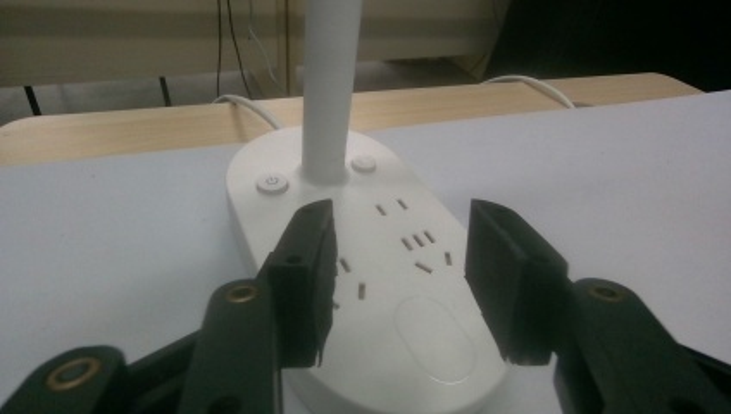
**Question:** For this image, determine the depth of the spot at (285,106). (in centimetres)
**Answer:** 35.5 cm.

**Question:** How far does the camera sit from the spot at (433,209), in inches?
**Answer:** The camera is 7.6 in from the spot at (433,209).

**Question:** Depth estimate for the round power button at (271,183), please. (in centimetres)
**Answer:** 18.7 cm from the camera.

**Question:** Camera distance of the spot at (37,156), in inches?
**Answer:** That's 10.4 in.

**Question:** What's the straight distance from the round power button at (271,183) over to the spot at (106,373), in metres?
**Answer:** That's roughly 0.137 m.

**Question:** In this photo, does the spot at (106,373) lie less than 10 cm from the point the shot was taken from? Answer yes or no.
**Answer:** yes

